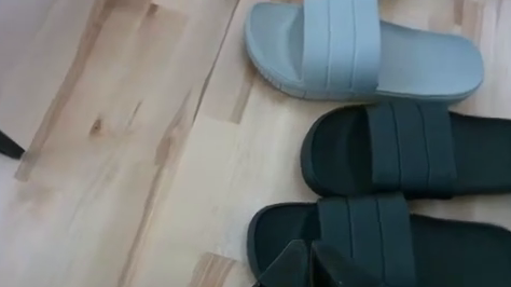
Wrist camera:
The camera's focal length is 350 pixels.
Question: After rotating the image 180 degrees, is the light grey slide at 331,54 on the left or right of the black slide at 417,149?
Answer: Right.

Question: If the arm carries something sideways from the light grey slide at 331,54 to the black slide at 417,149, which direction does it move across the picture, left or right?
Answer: Right.

